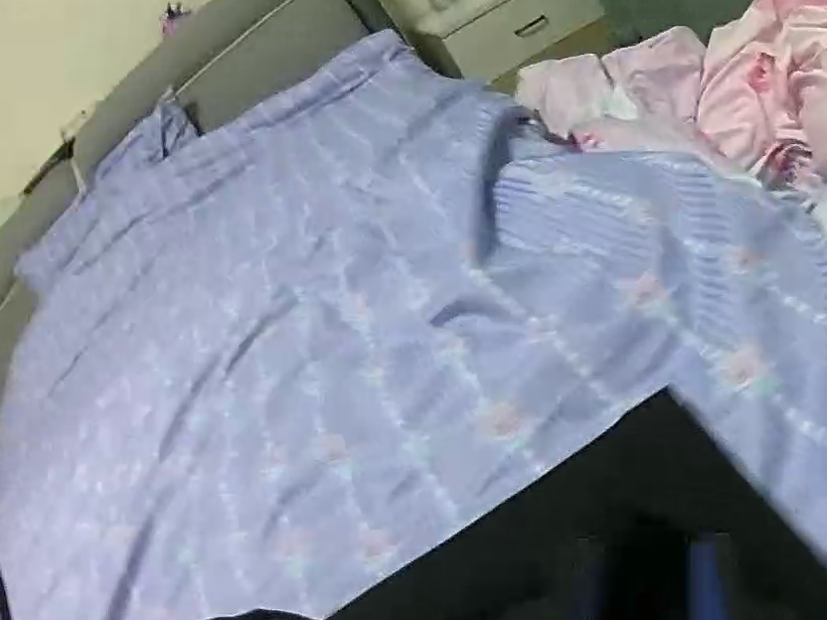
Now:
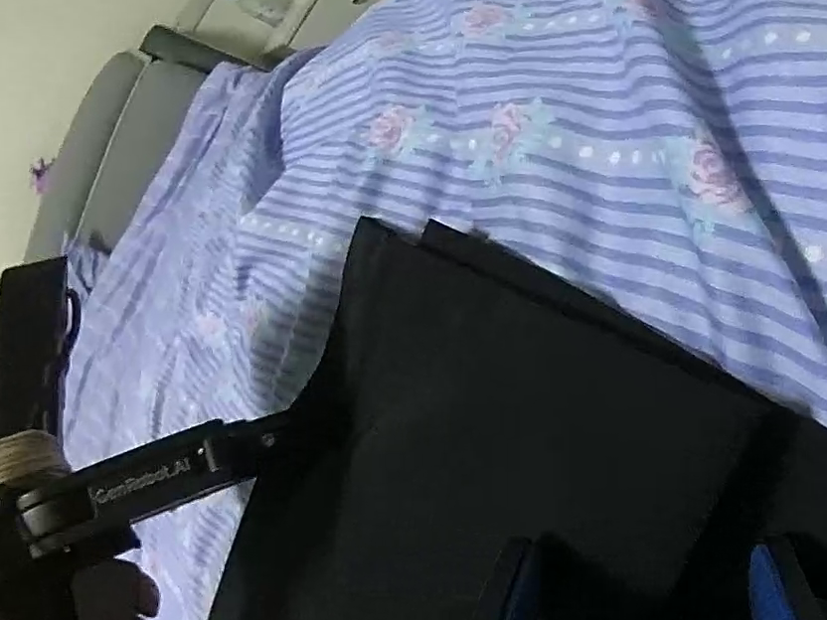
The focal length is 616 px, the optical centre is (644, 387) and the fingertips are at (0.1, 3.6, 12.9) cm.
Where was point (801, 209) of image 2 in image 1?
out of view
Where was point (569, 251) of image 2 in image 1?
[765, 466]
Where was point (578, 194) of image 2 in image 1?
[780, 437]
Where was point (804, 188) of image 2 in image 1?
out of view
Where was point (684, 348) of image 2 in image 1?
[812, 549]
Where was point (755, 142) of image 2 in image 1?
out of view
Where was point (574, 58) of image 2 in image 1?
[799, 338]
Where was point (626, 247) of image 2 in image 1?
[800, 485]
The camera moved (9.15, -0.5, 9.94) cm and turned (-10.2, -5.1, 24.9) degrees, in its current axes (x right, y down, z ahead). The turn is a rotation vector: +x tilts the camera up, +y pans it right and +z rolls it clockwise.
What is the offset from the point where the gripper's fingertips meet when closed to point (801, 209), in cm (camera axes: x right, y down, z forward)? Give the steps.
Match in image 1: out of view, so can't triangulate
Depth ≈ 11.5 cm
Right of the camera ≈ 3.1 cm
Down from the camera ≈ -3.5 cm
From the fingertips = (right, down, depth) - fingertips = (3.1, -3.5, 11.5) - (0.1, 3.6, 12.9) = (3.0, -7.1, -1.4) cm
If I closed now, would that point be between the fingertips? no
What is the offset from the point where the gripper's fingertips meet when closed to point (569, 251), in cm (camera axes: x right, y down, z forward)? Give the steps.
Match in image 1: (765, 466)
Lens distortion: small
With the camera's turn undone = (765, 466) rotated by (10.2, 5.1, -24.9) degrees = (821, 288)
Shift in x = 821 - 569 = 252 px
Pixels from centre = 821 - 644 = 177 px
Depth = (focal length * move right - pixels from centre * move ahead) / shift = (616 * 9.15 - 177 * 9.94) / 252 = (5636.4 - 1759.38) / 252 = 3877.02 / 252 = 15.4 cm
Right of the camera = (x - centre x) * depth / focal length = (569 - 644) * 15.4 / 616 = -1.9 cm
Down from the camera = (y - centre y) * depth / focal length = (251 - 387) * 15.4 / 616 = -3.4 cm
From the fingertips = (right, down, depth) - fingertips = (-1.9, -3.4, 15.4) - (0.1, 3.6, 12.9) = (-2.0, -7.0, 2.5) cm
If I closed now, would that point be between the fingertips? no
